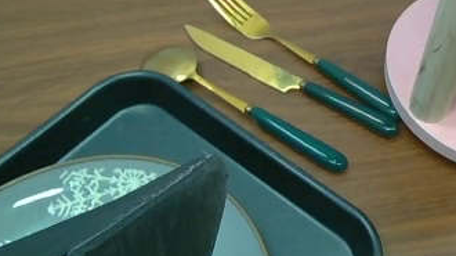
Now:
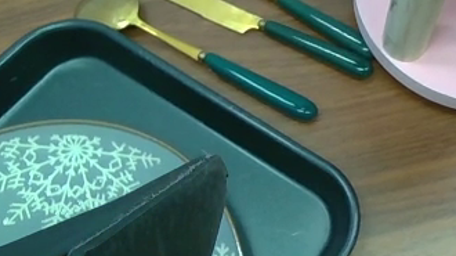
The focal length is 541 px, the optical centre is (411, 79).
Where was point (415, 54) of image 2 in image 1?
[438, 116]
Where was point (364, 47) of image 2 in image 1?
[392, 110]
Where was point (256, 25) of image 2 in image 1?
[297, 85]
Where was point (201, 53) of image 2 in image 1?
[247, 106]
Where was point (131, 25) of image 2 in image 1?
[189, 79]
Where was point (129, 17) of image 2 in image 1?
[187, 72]
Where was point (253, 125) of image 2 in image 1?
[291, 170]
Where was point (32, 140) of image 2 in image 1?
[97, 172]
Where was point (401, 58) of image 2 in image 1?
[425, 119]
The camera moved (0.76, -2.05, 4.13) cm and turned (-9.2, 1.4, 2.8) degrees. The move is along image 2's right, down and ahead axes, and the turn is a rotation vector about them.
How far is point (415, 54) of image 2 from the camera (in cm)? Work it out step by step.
Match in image 1: (438, 116)
Lens distortion: small
Corrected for the turn = (438, 116) rotated by (9.2, -1.4, -2.8) degrees = (424, 28)
Disparity in y = 28 − 54 = -26 px
Pixels from centre = 28 − 79 = -51 px
Depth = (focal length × move down − pixels from centre × move ahead) ÷ disparity = (541 × (-2.05) − (-51) × 4.13) ÷ (-26) = (-1109.05 − (-210.63)) ÷ (-26) = -898.42 ÷ (-26) = 34.6 cm
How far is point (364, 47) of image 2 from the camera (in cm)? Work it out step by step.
Match in image 1: (392, 110)
Lens distortion: small
Corrected for the turn = (392, 110) rotated by (9.2, -1.4, -2.8) degrees = (378, 24)
Disparity in y = 24 − 47 = -23 px
Pixels from centre = 24 − 79 = -55 px
Depth = (focal length × move down − pixels from centre × move ahead) ÷ disparity = (541 × (-2.05) − (-55) × 4.13) ÷ (-23) = (-1109.05 − (-227.15)) ÷ (-23) = -881.9 ÷ (-23) = 38.3 cm
